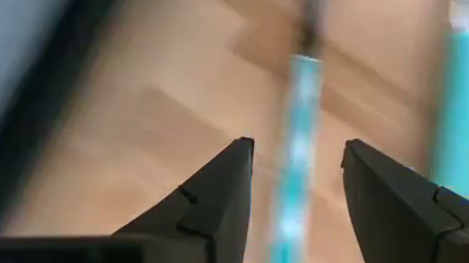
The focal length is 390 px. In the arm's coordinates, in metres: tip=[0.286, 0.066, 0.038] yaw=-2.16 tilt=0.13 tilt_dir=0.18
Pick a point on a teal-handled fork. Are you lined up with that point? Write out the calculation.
Teal-handled fork: pixel (299, 108)
Going straight down, the gripper lands at: (307, 104)
Gap right in the image ≈ -0.003 m
Gap up in the image ≈ -0.002 m
Image right, in the arm's axes = (cos(yaw), sin(yaw)) = (cos(-2.16), sin(-2.16)) = (-0.556, -0.831)
Image up, in the arm's axes = (-sin(yaw), cos(yaw)) = (0.831, -0.556)
Move = gap right × image right + gap up × image up = -0.003 × (-0.556, -0.831) + (-0.002) × (0.831, -0.556) = (0.000, 0.004) m
Goal = tip + move = (0.286, 0.066) + (0.000, 0.004) = (0.286, 0.070) m
Length of the move = √(0.000² + 0.004²) = 0.004 m
Lined up (within 0.02 m)? 0.004 < 0.02, so yes
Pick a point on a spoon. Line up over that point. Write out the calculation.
Spoon: pixel (461, 1)
Going straight down, the gripper lands at: (307, 104)
Gap right in the image ≈ 0.063 m
Gap up in the image ≈ 0.043 m
Image right, in the arm's axes = (cos(yaw), sin(yaw)) = (cos(-2.16), sin(-2.16)) = (-0.556, -0.831)
Image up, in the arm's axes = (-sin(yaw), cos(yaw)) = (0.831, -0.556)
Move = gap right × image right + gap up × image up = 0.063 × (-0.556, -0.831) + 0.043 × (0.831, -0.556) = (0.001, -0.076) m
Goal = tip + move = (0.286, 0.066) + (0.001, -0.076) = (0.287, -0.010) m
Length of the move = √(0.001² + (-0.076)²) = 0.076 m
Already lined up (within 0.02 m)? 0.076 ≥ 0.02, so no
